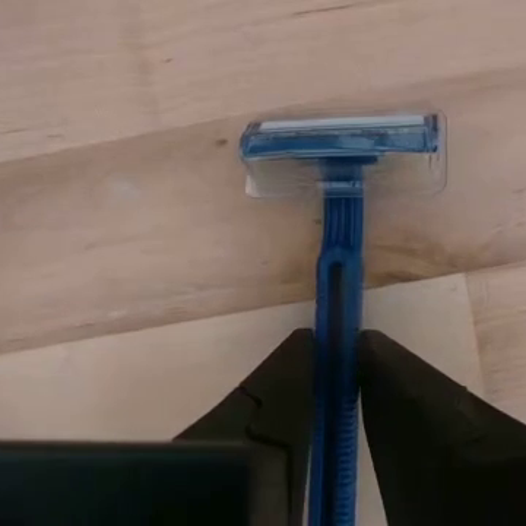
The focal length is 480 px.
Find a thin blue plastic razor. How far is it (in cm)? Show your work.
Position in the image: (344, 145)
Edge pixels: (339, 119), (356, 489)
Apparent span = sqrt((356 - 339)^2 + (489 - 119)^2) = 370 px
Real span: about 8.3 cm
Distance = focal length * real span / apparent span = 480 * 8.3 / 370 = 10.8 cm
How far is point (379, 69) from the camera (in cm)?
11.1
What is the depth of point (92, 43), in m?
0.11
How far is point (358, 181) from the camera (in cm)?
10.5
